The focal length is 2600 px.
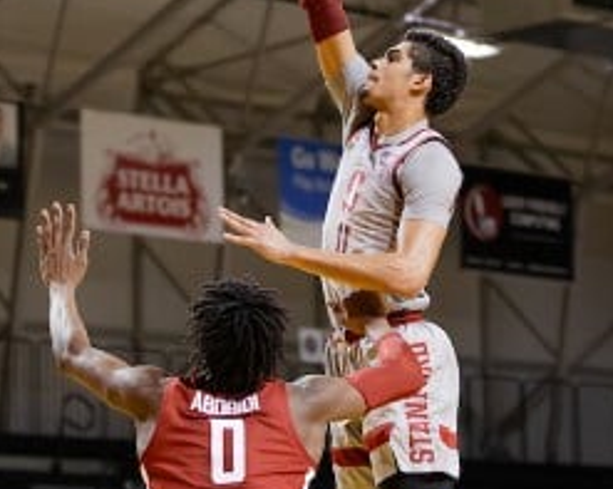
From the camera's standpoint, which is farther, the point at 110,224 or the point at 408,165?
the point at 110,224

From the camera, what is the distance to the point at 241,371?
6.92 metres

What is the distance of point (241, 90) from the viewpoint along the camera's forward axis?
2829 cm

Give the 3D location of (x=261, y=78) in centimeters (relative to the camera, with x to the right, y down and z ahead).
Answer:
(-49, -182, 2841)

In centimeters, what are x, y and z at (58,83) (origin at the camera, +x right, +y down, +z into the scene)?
(-261, -170, 2721)

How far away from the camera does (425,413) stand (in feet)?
25.2

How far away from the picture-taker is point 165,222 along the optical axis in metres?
24.4

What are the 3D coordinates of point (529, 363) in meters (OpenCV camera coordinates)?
(2.63, 1.41, 30.73)

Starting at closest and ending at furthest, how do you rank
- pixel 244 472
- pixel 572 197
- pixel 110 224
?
pixel 244 472
pixel 110 224
pixel 572 197

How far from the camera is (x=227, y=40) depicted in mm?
27412

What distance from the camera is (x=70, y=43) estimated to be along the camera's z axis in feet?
88.8

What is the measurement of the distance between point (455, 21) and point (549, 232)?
274 centimetres

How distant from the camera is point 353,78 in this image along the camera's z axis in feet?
26.7

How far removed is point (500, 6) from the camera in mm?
24143

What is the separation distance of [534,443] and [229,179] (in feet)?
17.8

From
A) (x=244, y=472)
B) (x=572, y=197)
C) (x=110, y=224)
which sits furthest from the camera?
(x=572, y=197)

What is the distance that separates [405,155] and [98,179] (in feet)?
53.3

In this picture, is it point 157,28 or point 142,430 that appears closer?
point 142,430

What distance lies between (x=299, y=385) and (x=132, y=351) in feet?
66.7

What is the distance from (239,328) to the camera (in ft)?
22.6

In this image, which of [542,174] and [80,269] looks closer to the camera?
[80,269]

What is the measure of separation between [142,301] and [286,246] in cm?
2096

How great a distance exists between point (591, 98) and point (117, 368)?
23.3m
